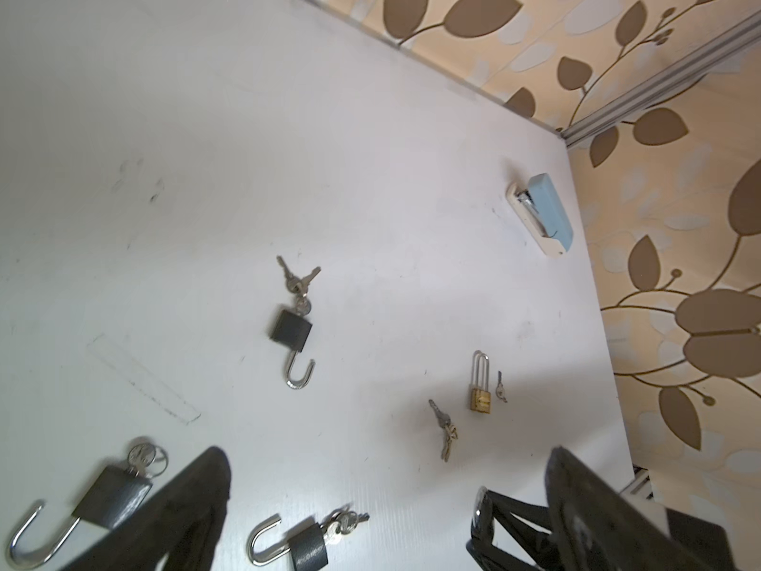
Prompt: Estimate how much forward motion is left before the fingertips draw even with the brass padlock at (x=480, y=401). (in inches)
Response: ~9.7 inches

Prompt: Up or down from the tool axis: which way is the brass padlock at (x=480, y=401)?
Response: down

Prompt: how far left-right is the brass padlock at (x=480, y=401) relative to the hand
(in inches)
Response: right: 4.8 inches

